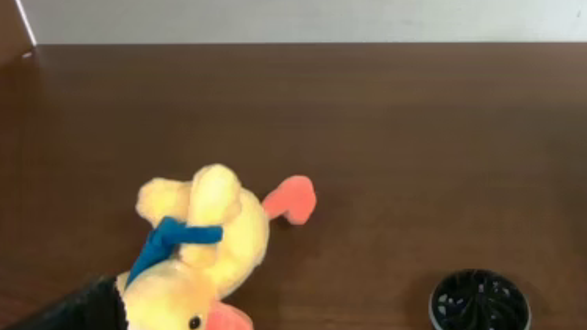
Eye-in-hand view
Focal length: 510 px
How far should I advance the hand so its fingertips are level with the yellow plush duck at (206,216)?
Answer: 6.1 inches
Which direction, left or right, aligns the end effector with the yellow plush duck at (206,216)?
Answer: Left
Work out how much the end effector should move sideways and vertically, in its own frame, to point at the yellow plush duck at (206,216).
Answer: Left: 3.4 inches and down: 3.7 inches
